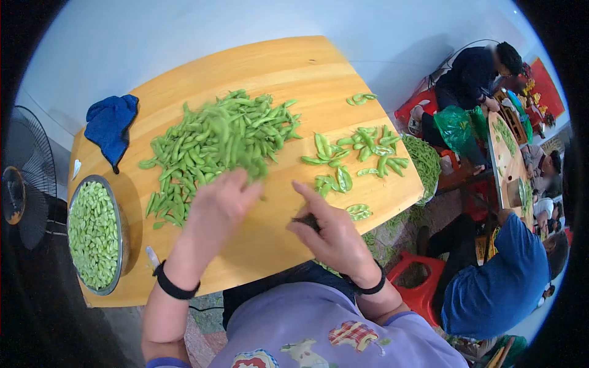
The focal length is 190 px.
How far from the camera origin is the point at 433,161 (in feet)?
2.897

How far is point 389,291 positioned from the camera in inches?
10.16

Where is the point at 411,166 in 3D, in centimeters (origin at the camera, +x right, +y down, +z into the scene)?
(28.2, -4.1, 37.8)

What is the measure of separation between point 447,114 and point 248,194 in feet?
4.002

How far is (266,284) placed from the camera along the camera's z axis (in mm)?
384

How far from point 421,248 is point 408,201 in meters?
1.080

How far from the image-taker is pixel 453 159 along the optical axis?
4.023 feet

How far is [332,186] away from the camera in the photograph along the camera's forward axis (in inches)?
13.17

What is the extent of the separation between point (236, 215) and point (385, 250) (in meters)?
1.145

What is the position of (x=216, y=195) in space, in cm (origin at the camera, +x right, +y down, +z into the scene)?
(-8.3, 1.3, 19.9)

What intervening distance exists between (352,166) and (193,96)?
0.402 meters

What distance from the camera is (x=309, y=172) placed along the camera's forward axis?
1.163 ft

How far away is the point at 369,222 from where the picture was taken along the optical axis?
0.340 metres

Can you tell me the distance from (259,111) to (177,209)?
9.49 inches

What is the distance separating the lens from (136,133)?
338mm

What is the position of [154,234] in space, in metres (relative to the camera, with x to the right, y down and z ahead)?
(-0.264, 0.097, 0.285)

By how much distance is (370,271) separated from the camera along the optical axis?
0.214 metres
